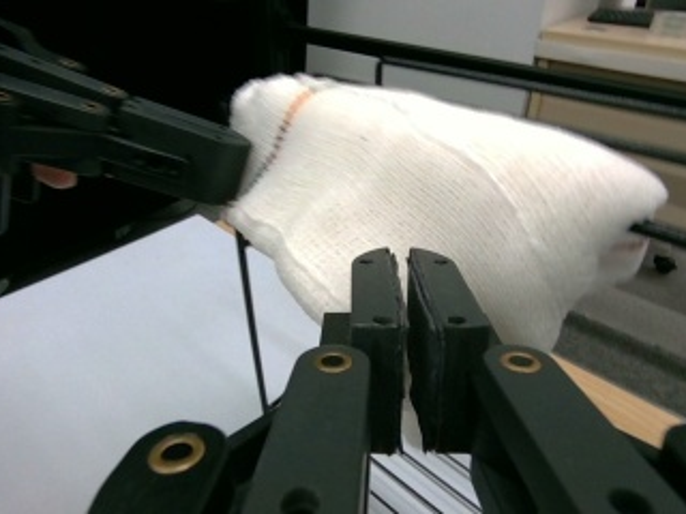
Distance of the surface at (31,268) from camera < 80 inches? Yes.
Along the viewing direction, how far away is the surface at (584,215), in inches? The camera is 4.8 inches from the surface at (584,215).
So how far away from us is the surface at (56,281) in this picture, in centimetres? The camera is 51.5 centimetres from the surface at (56,281).
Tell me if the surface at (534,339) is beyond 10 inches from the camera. No.
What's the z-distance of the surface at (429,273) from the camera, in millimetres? It's roughly 94 millimetres from the lens.
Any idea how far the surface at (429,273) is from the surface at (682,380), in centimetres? About 141.7 centimetres, straight-line.
